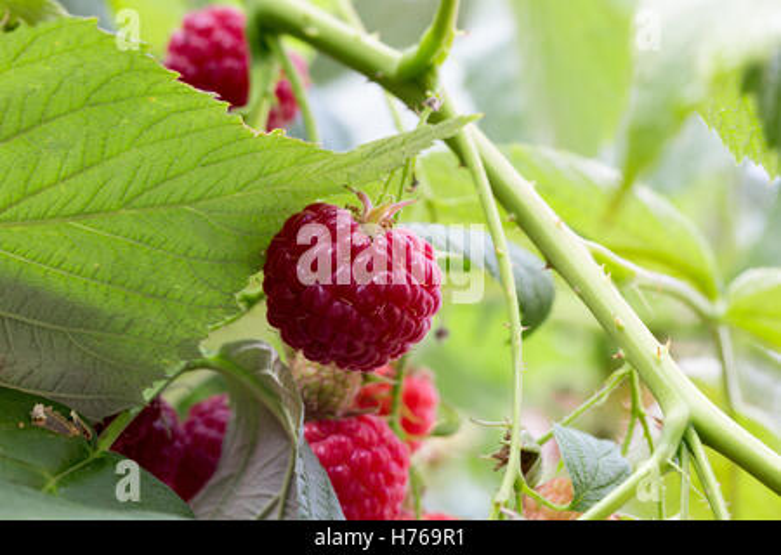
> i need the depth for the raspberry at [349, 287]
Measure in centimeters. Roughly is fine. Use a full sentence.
Looking through the camera, the raspberry at [349, 287] is about 16 cm away.
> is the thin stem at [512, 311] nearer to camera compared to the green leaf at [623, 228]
yes
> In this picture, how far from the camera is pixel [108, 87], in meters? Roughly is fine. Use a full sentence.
Pixel [108, 87] has a depth from the camera of 0.15 m.
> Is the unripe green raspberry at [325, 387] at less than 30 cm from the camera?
yes
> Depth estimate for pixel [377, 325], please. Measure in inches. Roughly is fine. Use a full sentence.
In camera coordinates, pixel [377, 325] has a depth of 6 in.
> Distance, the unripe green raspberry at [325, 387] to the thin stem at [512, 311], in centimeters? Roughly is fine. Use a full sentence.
In the real scene, the unripe green raspberry at [325, 387] and the thin stem at [512, 311] are separated by 4 cm, point to point.
